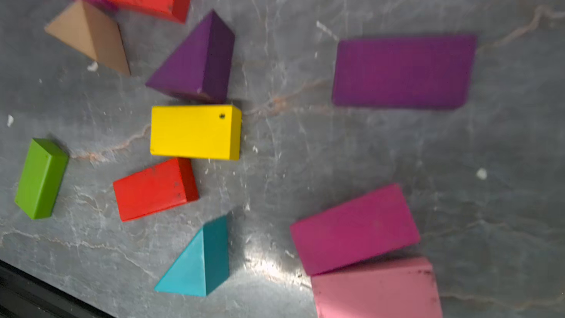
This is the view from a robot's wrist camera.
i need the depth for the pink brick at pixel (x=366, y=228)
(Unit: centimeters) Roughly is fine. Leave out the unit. 13
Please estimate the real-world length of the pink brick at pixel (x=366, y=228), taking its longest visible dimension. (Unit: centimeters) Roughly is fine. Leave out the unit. 6
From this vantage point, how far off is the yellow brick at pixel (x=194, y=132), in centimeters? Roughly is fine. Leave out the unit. 16
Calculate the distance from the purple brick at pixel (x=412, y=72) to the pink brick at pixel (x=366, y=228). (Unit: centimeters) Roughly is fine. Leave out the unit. 7
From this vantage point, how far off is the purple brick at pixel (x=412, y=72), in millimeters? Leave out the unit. 121
